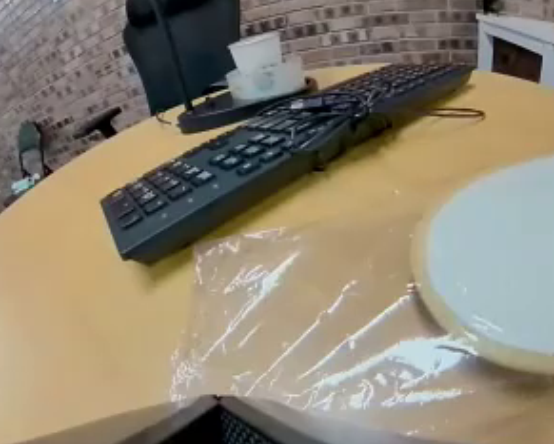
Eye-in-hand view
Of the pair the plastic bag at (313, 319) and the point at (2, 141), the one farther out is the point at (2, 141).
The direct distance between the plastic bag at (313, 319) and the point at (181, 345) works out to 64 mm.
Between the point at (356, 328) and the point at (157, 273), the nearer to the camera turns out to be the point at (356, 328).
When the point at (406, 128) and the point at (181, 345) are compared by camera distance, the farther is the point at (406, 128).
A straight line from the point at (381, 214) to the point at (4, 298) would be 312 mm long.
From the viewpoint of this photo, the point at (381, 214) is 177 mm away.
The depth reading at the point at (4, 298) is 179 mm.
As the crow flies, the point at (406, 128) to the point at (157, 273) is 252 mm.
